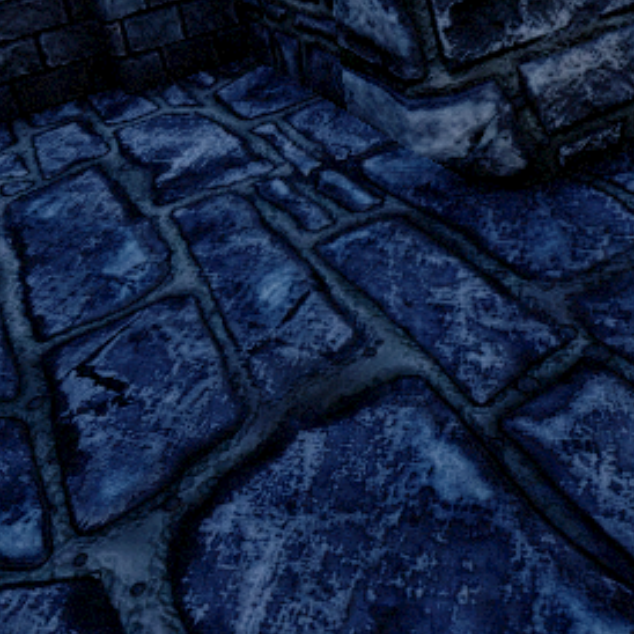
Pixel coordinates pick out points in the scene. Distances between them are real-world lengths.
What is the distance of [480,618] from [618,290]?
2.81 ft

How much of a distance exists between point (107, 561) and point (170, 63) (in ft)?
8.91

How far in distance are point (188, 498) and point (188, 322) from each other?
553mm

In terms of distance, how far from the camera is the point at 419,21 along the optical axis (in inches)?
69.6

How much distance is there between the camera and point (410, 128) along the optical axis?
77.6 inches

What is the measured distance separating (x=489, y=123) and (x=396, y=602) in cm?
121

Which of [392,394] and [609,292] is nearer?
[392,394]

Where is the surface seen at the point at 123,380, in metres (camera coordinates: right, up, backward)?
(-0.46, -0.14, -1.81)

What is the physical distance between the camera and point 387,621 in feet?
4.15

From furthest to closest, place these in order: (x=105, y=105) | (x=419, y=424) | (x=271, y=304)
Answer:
(x=105, y=105) → (x=271, y=304) → (x=419, y=424)

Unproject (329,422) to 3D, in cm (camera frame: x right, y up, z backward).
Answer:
(2, -20, -160)

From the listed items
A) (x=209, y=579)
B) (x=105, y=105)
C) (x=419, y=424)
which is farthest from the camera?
(x=105, y=105)

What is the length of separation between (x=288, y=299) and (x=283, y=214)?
1.48 feet

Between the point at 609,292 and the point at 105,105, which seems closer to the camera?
the point at 609,292

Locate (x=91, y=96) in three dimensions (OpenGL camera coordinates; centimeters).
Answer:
(-116, 114, -362)

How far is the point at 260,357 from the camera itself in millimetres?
1794

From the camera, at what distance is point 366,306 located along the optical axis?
6.15 ft

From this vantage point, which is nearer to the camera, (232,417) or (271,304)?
(232,417)

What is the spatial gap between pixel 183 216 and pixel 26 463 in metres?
1.01

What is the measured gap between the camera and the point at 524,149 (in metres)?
2.05

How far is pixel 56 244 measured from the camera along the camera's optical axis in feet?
7.91

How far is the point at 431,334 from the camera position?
5.76 feet

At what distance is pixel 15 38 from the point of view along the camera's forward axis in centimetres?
333
